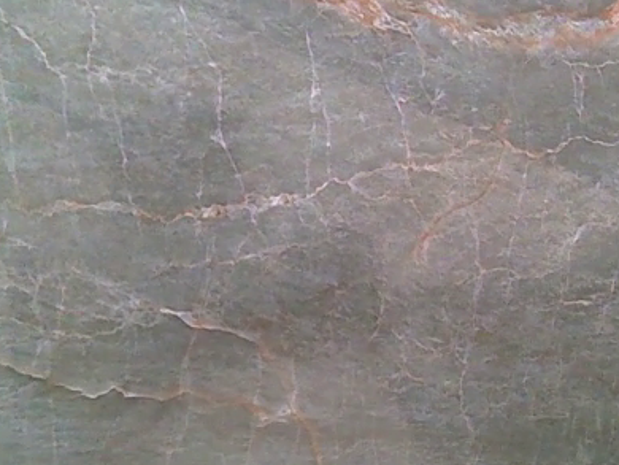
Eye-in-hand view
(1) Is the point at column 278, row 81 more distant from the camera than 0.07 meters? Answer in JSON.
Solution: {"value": true}
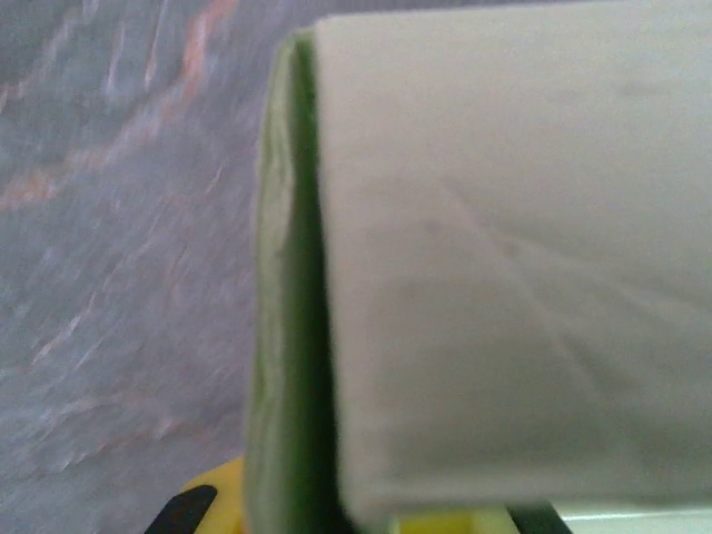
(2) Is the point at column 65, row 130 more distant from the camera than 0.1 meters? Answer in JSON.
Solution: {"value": true}
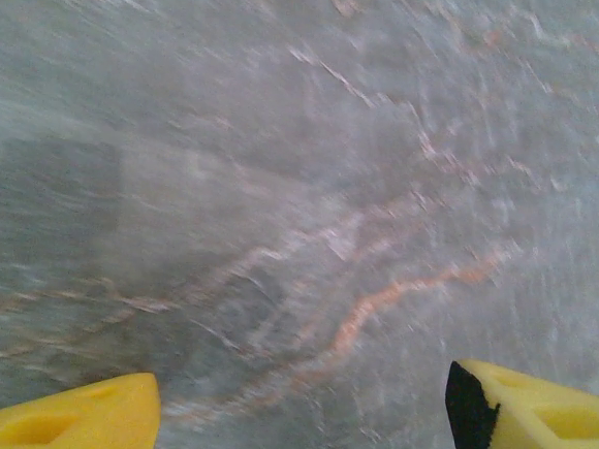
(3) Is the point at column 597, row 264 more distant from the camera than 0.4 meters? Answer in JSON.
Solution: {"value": false}
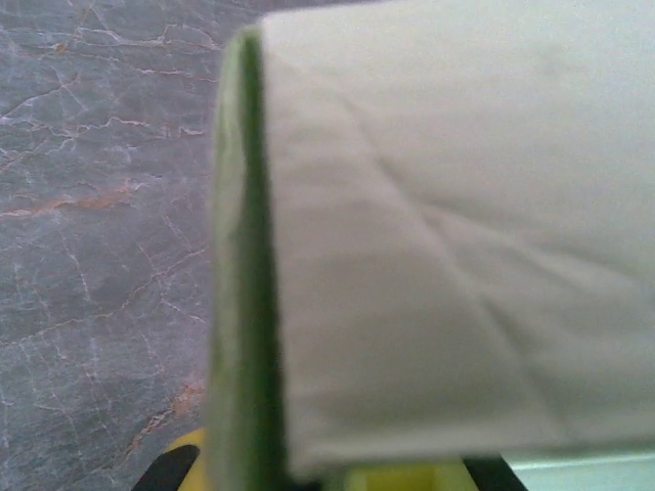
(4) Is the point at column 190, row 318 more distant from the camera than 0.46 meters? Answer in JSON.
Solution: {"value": false}
